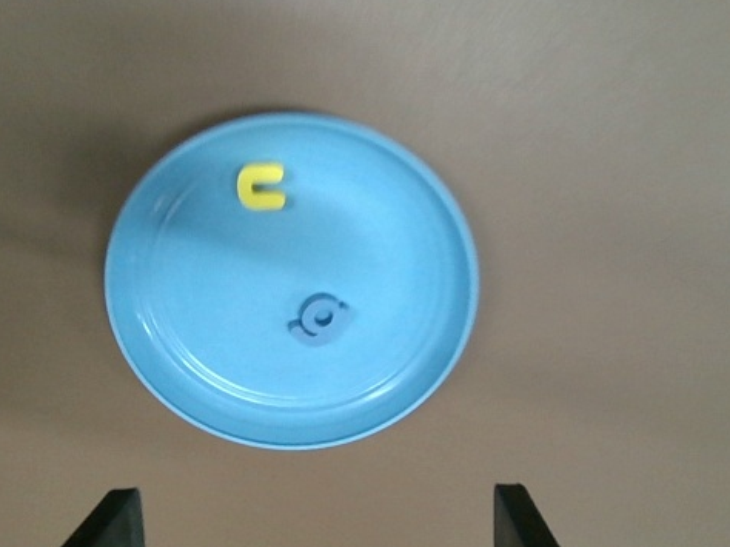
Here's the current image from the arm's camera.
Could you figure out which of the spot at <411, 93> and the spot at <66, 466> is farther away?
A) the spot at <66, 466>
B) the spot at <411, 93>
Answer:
A
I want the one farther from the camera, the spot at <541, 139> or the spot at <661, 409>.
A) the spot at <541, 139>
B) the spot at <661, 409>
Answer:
B
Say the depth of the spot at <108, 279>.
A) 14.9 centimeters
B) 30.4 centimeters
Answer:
B
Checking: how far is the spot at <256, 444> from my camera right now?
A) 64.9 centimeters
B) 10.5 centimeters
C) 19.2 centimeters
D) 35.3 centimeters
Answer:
D
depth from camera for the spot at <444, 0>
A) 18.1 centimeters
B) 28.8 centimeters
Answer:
B
